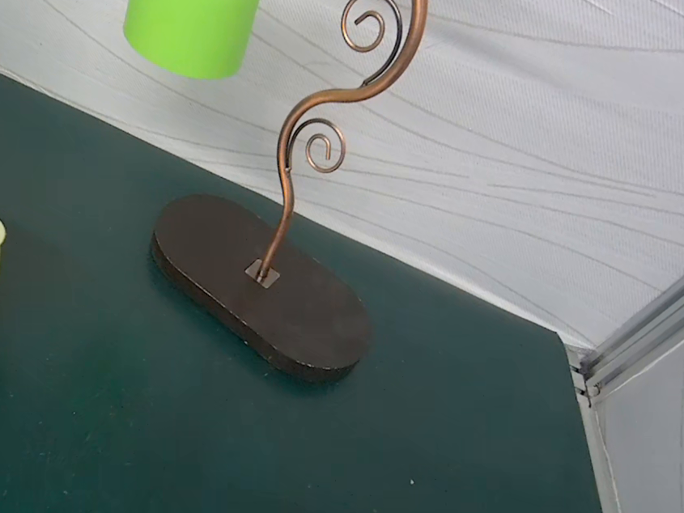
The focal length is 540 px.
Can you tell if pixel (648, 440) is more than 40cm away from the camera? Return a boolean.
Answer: True
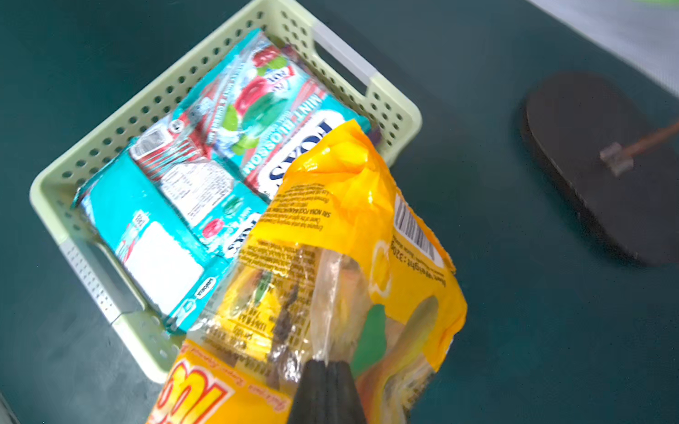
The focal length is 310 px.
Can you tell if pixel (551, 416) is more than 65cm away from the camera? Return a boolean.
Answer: False
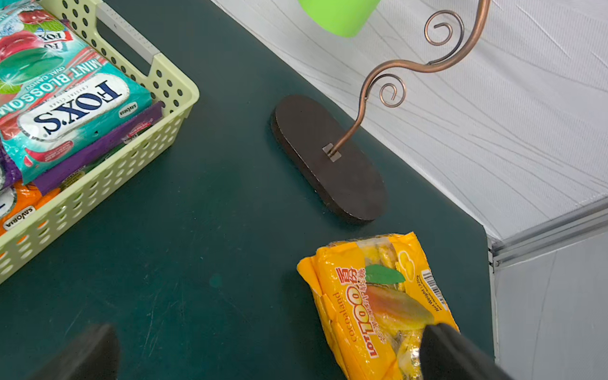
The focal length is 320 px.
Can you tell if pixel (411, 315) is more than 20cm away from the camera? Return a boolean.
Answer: True
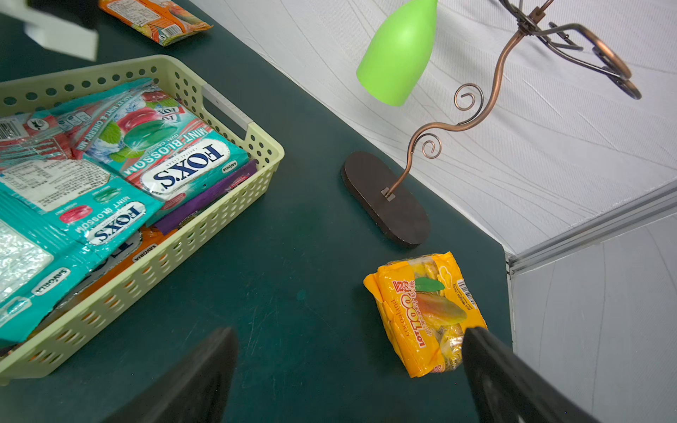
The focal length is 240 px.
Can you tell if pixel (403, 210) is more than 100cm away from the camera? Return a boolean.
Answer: False
